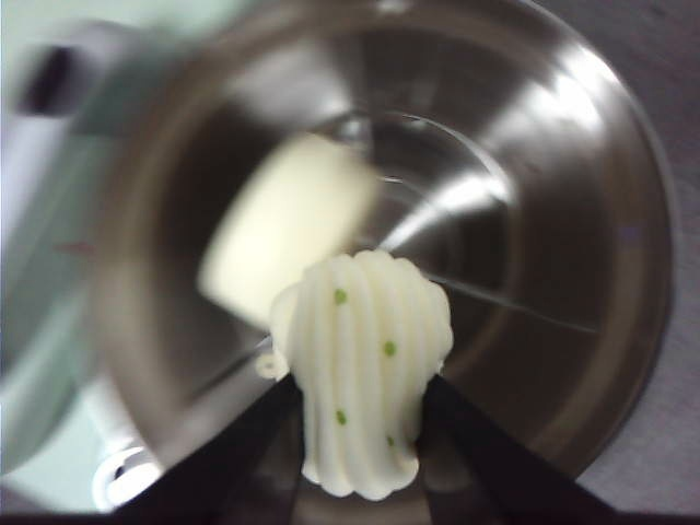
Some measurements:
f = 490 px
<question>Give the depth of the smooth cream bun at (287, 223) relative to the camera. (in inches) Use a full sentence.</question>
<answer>From where the picture was taken, the smooth cream bun at (287, 223) is about 5.8 inches away.</answer>
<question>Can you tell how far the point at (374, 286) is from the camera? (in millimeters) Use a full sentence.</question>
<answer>The camera is separated from the point at (374, 286) by 113 millimeters.</answer>
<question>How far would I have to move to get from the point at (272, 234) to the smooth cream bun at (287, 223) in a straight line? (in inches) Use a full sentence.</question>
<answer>The direct distance between the point at (272, 234) and the smooth cream bun at (287, 223) works out to 0.2 inches.</answer>
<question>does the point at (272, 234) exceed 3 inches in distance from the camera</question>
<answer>yes</answer>
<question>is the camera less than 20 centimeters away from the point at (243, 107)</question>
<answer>yes</answer>
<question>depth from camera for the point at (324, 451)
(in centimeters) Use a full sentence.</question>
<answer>The range from the camera to the point at (324, 451) is 10.8 centimeters.</answer>
